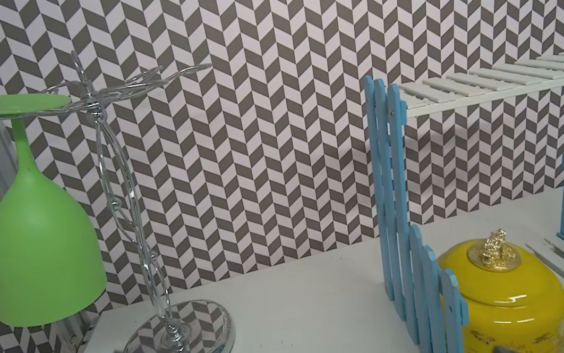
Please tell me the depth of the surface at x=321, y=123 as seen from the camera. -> 0.588 m.
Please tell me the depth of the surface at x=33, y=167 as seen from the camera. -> 0.325 m.
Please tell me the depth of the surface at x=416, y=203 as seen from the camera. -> 0.661 m.
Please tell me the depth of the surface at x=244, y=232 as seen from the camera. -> 0.627 m.
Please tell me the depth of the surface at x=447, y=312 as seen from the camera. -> 0.305 m.
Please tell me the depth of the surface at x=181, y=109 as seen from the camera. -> 0.550 m.
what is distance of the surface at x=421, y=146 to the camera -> 0.627 m.
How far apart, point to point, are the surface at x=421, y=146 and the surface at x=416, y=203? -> 0.103 m.
